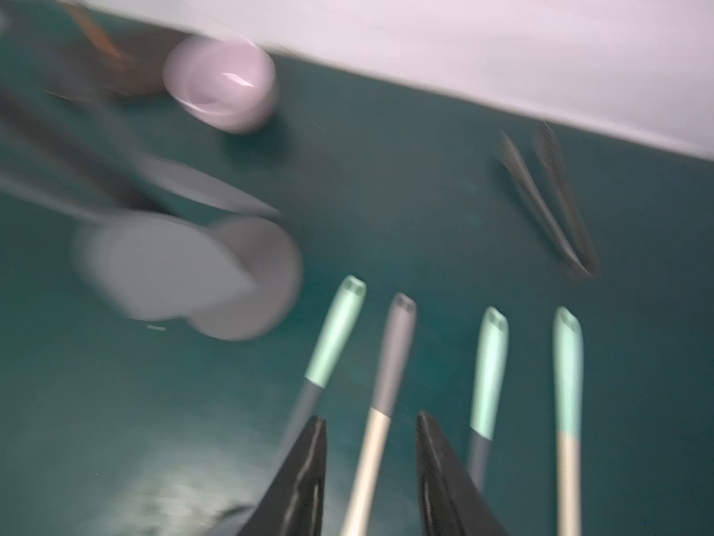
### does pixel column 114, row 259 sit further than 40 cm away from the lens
no

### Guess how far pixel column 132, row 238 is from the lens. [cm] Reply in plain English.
Pixel column 132, row 238 lies at roughly 21.3 cm from the camera.

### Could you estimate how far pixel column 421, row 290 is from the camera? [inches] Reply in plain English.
From the lens, pixel column 421, row 290 is about 13.7 in away.

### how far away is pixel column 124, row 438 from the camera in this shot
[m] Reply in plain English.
Pixel column 124, row 438 has a depth from the camera of 0.319 m.

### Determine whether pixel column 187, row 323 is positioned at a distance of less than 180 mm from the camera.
no

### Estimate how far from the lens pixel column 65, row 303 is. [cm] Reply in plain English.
In camera coordinates, pixel column 65, row 303 has a depth of 36.9 cm.

